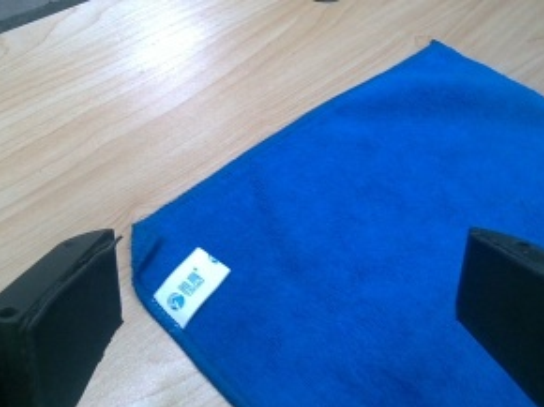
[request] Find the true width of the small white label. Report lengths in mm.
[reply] 20
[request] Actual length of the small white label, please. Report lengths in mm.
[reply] 34
